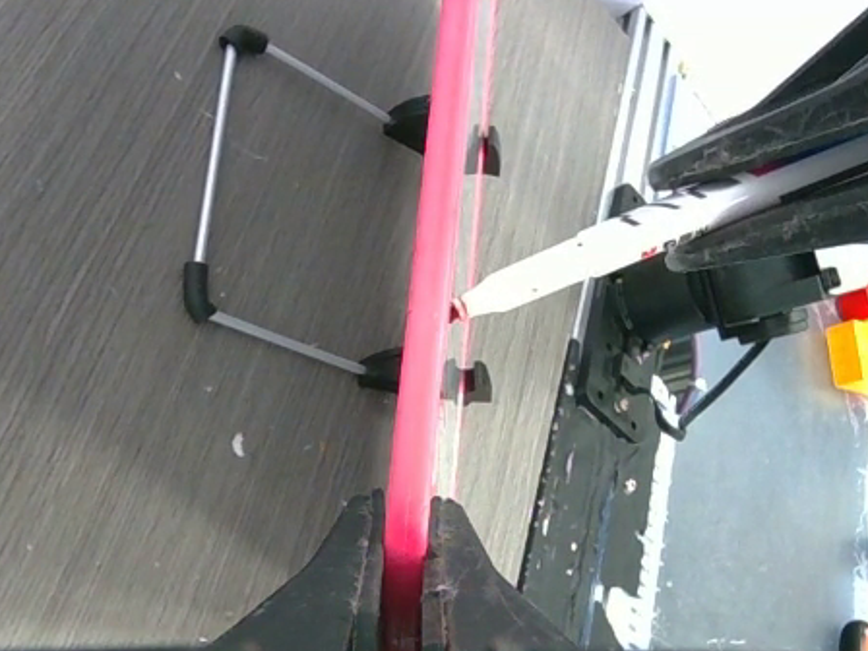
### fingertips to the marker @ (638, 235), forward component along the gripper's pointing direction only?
5.1 cm

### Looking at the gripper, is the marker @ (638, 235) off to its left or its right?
right

